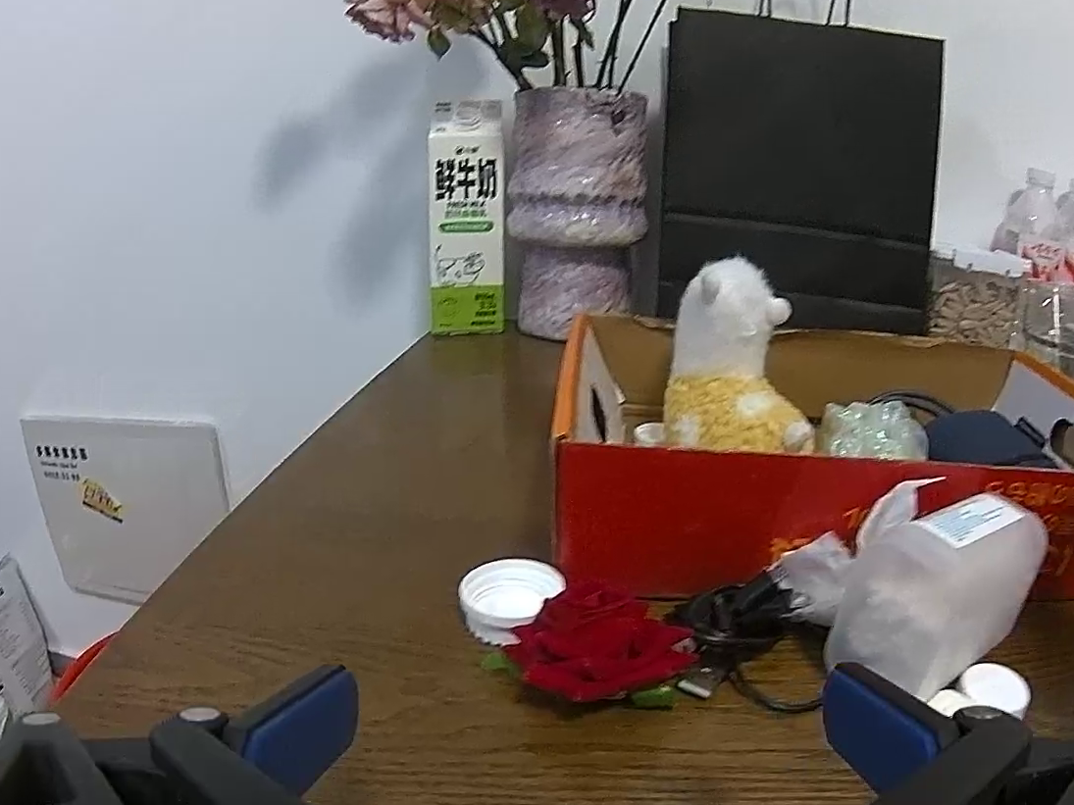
Input: Which of the plush alpaca or the red artificial rose at pixel (594, 644) survives longer if the picture is cropped downward from its top?
Output: the red artificial rose
Input: Should a centred tool travel towards or away from the left side of the frame to grab the translucent plastic container at pixel (938, 586)?
Output: away from
Input: Were both items moved onto the same ray from the camera without changing their distances, which would be the occluder, the plush alpaca or the red artificial rose at pixel (594, 644)?
Output: the red artificial rose
